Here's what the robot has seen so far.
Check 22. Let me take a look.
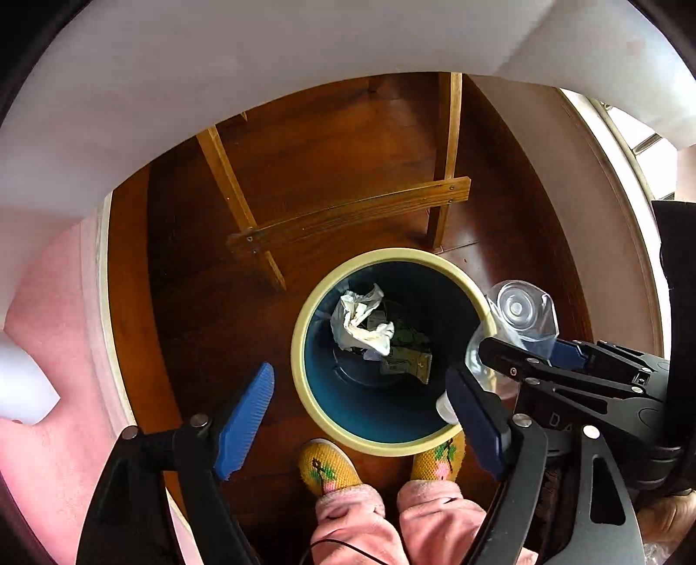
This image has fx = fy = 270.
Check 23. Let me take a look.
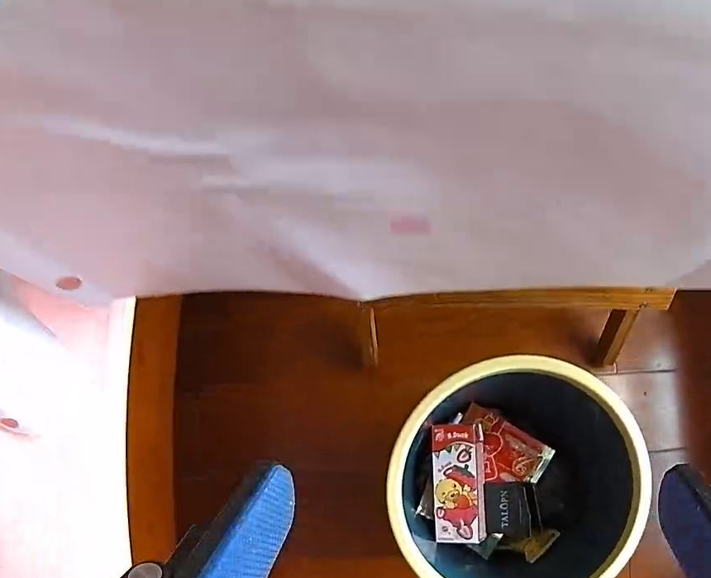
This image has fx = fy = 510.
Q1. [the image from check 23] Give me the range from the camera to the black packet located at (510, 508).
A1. 20.6 inches

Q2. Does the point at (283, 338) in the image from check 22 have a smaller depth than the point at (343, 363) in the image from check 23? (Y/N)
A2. Y

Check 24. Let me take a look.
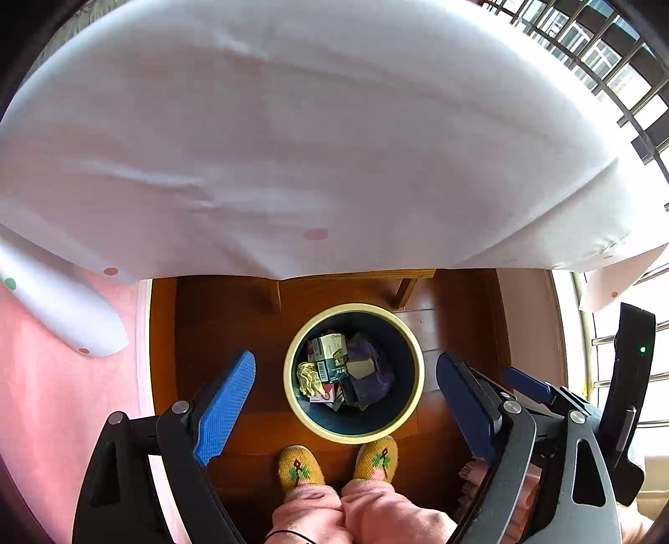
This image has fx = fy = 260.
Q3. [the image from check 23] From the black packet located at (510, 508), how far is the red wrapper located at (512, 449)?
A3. 2.8 inches

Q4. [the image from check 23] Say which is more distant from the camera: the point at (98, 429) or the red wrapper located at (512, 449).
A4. The red wrapper located at (512, 449)

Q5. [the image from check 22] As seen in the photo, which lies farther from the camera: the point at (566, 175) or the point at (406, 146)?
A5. The point at (406, 146)

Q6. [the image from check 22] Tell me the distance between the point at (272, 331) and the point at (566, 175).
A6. 29.4 inches

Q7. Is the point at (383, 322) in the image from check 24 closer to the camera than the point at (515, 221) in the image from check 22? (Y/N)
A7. Y

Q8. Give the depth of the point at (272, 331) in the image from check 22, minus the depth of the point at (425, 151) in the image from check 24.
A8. 18.6 inches

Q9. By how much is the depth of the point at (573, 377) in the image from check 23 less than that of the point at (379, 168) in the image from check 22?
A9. 6.3 inches

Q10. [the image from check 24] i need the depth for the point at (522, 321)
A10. 24.0 inches

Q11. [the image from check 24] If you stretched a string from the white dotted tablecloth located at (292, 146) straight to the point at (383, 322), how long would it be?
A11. 17.0 inches

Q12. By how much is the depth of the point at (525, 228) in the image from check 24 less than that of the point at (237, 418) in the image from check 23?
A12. 23.7 inches

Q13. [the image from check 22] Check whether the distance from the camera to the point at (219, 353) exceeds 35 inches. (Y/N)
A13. N

